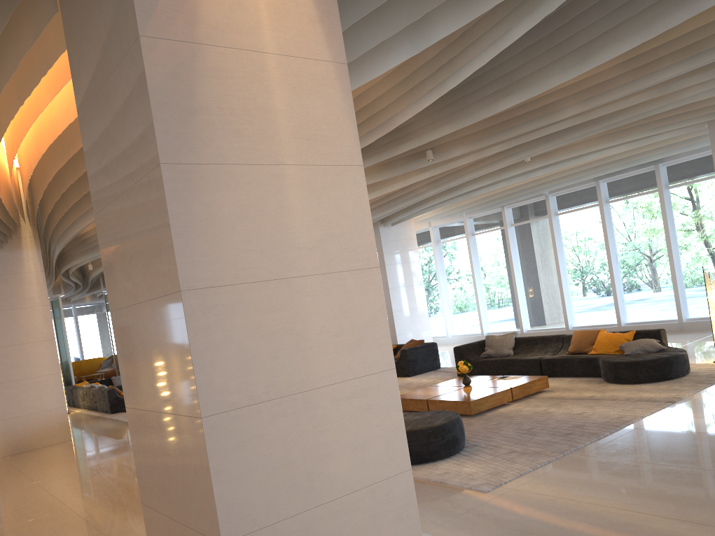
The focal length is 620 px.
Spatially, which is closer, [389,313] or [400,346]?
[400,346]

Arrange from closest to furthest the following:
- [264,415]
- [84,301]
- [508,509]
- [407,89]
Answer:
[264,415]
[508,509]
[407,89]
[84,301]

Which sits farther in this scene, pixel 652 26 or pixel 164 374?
pixel 652 26

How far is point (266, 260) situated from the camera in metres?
3.34

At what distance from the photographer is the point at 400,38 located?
16.4 feet

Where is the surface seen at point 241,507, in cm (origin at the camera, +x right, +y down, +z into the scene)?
(-58, 120, 306)

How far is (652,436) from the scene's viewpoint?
5643 millimetres

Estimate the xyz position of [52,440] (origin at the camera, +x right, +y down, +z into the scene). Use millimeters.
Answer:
(-5457, 3097, 11162)

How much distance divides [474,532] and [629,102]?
5.67 meters

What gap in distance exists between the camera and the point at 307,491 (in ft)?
10.8

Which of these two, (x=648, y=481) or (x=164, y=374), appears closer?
(x=164, y=374)

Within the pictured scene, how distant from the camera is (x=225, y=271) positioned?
3190 millimetres

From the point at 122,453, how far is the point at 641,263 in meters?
11.0

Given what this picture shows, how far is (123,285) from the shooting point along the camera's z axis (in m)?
3.74

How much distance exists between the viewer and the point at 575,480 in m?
4.82

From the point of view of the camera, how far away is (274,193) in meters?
3.42

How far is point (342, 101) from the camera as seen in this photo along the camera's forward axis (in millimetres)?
3794

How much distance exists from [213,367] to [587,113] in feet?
21.4

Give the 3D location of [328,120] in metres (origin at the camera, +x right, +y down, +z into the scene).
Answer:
(-0.17, -0.87, 3.71)

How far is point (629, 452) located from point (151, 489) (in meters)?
3.96

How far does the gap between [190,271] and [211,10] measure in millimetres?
1393

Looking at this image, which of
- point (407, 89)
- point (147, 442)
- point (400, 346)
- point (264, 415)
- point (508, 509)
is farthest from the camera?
point (400, 346)

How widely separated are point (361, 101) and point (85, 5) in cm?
350
